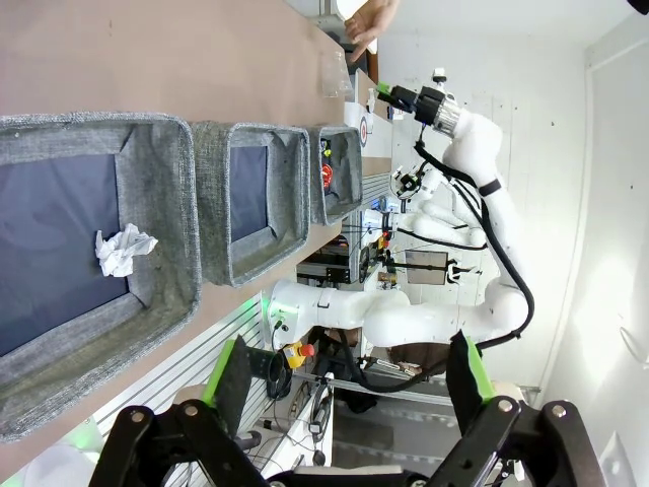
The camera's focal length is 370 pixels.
How much farther than the surface at 168,83 is the surface at 431,444 from the camera, in centimeters?
262cm.
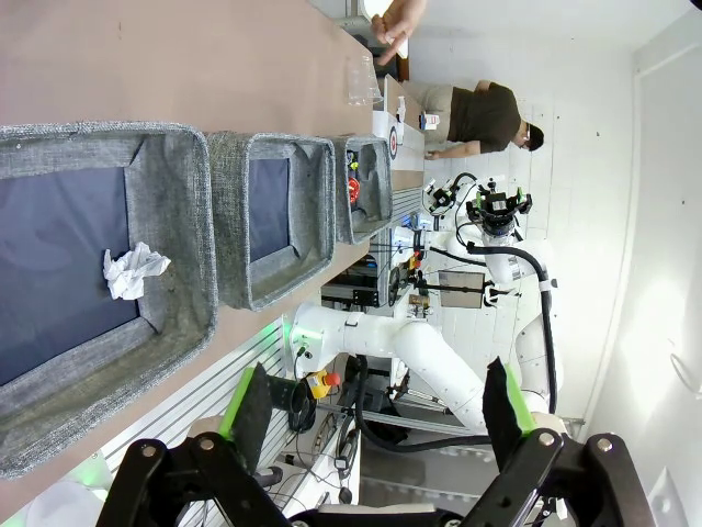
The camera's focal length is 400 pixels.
How much farther than the surface at 206,432 is the surface at 347,156 from the camera, in centimeters?
69cm.
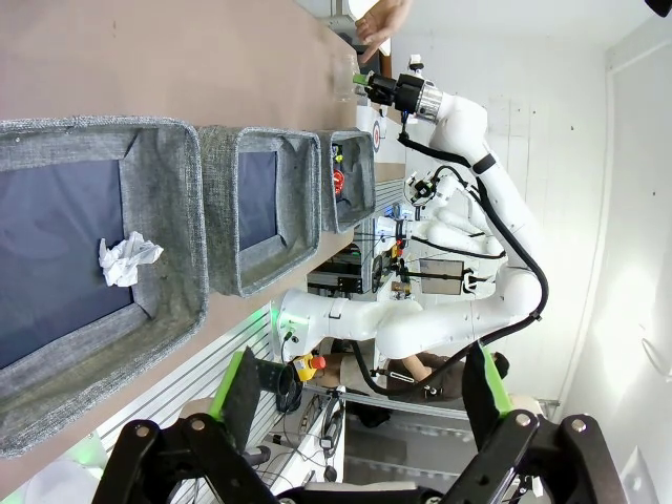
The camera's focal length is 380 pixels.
How much farther than the surface at 119,288 is the surface at 226,23 from the camera, in centimeters?
11cm.
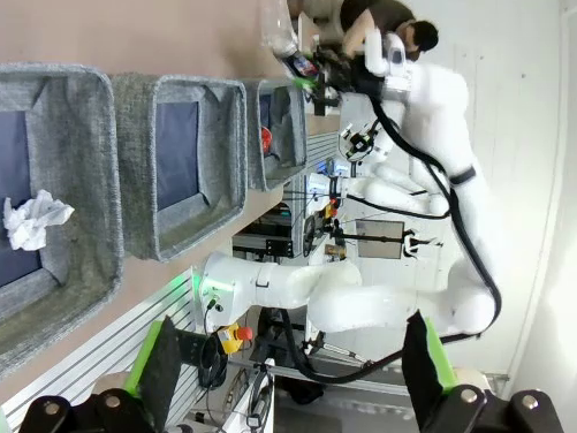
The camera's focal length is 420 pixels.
How much farther than the surface at 184,154 is the surface at 283,153 from the camera, in centimeters?
40cm.
